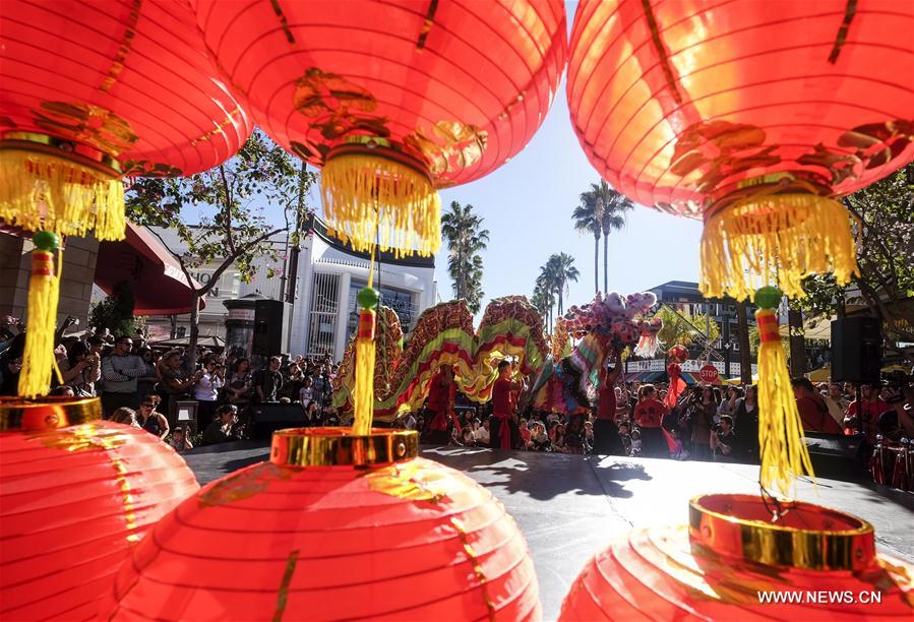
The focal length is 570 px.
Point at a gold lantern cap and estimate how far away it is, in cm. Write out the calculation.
Location: (780, 535)
Opposite edges: (688, 520), (873, 547)
Size in pixels = √((873 − 688)² + (547 − 520)²) = 187 px
True size ≈ 15.4 cm
Depth = focal length × true size ÷ size in pixels = 570 × 15.4 ÷ 187 = 46.9 cm
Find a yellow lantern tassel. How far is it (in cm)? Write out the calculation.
Location: (778, 410)
Opposite edges: (764, 288), (786, 495)
Size in pixels = √((786 − 764)² + (495 − 288)²) = 208 px
True size ≈ 18.4 cm
Depth = focal length × true size ÷ size in pixels = 570 × 18.4 ÷ 208 = 50.4 cm
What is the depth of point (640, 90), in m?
0.512
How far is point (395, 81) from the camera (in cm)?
52.5
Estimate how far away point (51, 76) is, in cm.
56.9
